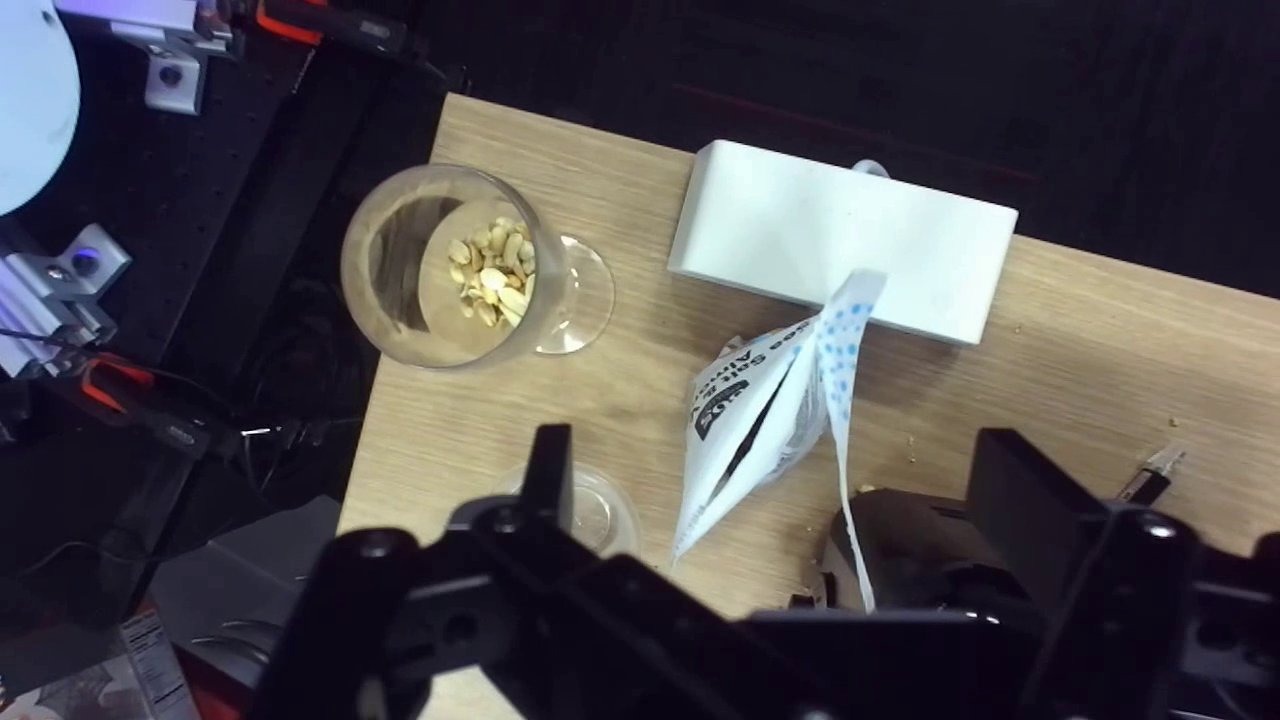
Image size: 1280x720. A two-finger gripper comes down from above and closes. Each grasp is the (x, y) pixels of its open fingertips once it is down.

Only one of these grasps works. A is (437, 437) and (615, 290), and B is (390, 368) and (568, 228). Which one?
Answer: B

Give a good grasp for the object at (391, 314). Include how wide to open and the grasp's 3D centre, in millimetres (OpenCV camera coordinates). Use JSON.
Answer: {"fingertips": [[478, 160], [499, 384]], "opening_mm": 90, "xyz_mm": [-61, -36, 294]}

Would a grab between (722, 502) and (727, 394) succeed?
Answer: No

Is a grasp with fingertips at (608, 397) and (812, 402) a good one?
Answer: No

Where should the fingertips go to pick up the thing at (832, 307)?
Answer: [[664, 412], [877, 419]]

